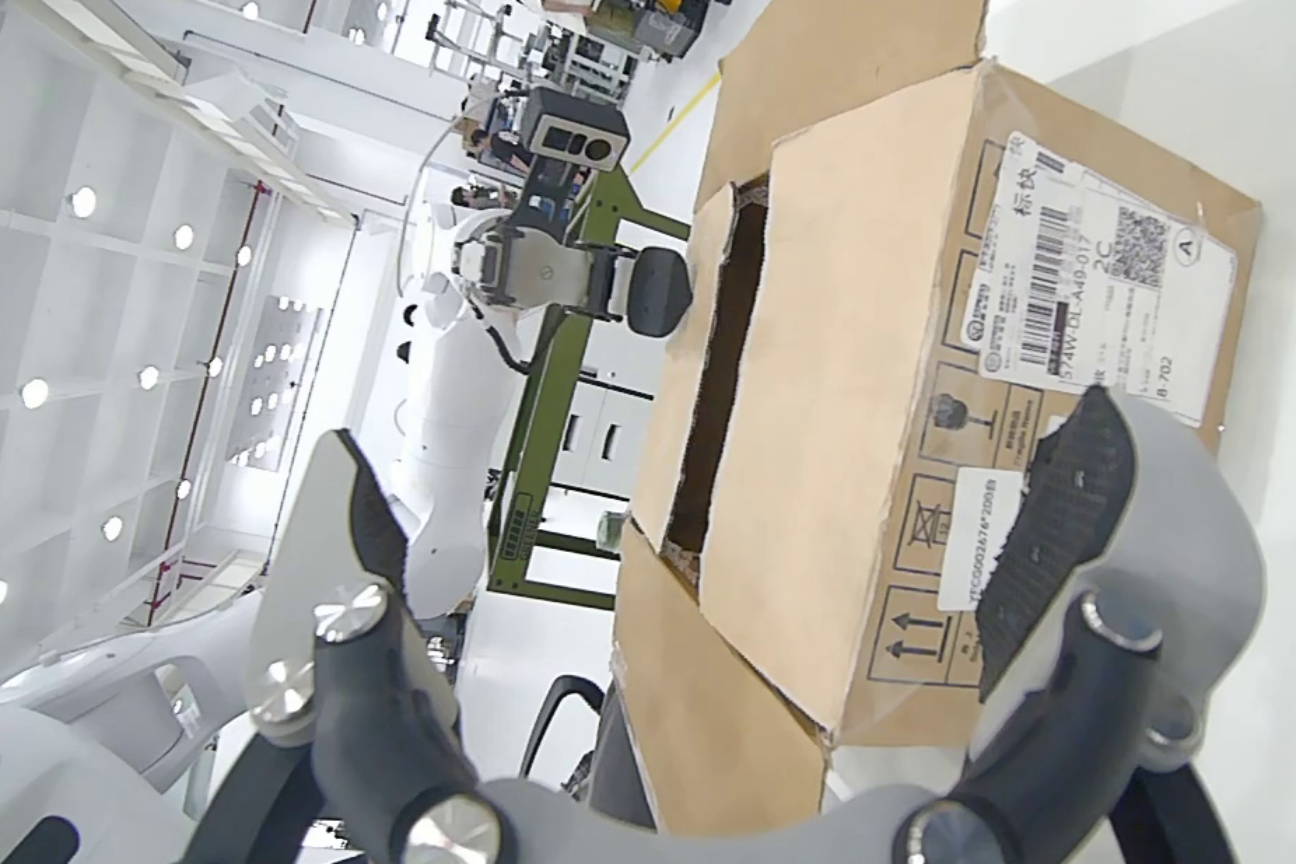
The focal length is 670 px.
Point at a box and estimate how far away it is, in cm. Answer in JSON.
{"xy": [917, 233], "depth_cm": 22.5}
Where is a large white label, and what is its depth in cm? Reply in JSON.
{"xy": [1092, 283], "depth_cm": 23.5}
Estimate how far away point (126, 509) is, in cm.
592.2
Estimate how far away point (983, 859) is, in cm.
5.5
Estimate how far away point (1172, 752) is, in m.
0.070
